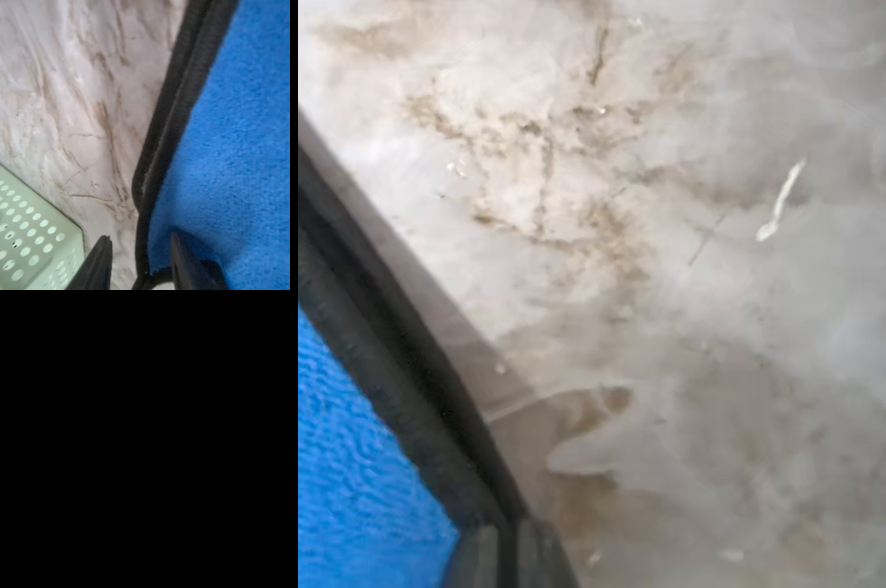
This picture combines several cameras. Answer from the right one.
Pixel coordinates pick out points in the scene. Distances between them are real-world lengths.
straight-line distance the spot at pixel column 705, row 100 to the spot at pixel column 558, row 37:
0.031 metres.
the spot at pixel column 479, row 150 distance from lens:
0.110 metres.
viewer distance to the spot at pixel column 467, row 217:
0.111 metres.
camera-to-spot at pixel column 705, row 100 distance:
0.116 metres.
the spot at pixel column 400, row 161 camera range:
0.107 metres.
